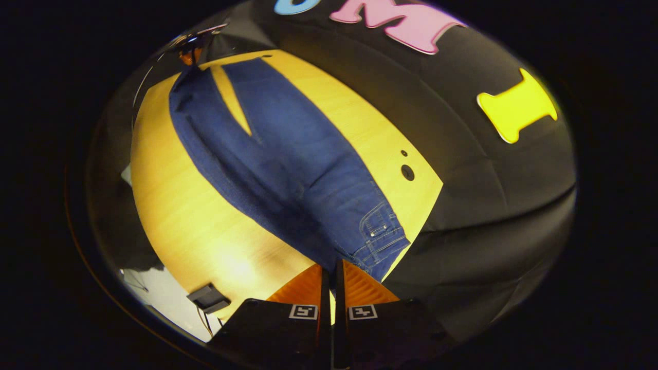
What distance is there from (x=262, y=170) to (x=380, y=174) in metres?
0.27

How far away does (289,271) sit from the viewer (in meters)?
0.24

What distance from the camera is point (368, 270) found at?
26.7cm

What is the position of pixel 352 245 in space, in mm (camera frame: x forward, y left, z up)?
(281, -42, -117)

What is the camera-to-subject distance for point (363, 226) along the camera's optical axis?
30.8 centimetres

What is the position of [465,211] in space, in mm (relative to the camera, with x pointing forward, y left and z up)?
(424, -474, -91)

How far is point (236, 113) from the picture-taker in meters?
0.29

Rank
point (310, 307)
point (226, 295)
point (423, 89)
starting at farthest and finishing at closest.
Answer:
point (423, 89) > point (226, 295) > point (310, 307)

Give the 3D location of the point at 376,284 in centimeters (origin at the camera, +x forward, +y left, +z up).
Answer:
(8.8, -3.0, -7.1)

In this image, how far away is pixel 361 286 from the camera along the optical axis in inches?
3.45

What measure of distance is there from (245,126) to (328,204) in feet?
0.83

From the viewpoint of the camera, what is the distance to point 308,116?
0.36 meters

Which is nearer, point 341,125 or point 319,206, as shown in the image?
point 319,206

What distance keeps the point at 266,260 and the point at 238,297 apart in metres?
0.10

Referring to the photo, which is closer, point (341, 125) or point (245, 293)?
point (245, 293)

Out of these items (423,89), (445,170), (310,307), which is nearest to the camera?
(310,307)

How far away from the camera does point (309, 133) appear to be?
34.8 centimetres

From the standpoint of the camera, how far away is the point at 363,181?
1.136 feet

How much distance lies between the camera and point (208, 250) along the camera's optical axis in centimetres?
20.3

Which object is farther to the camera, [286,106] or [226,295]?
[286,106]

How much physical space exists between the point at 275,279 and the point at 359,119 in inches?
19.41

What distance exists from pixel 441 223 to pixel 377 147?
17.90 inches

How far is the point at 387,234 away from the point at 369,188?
11.5cm
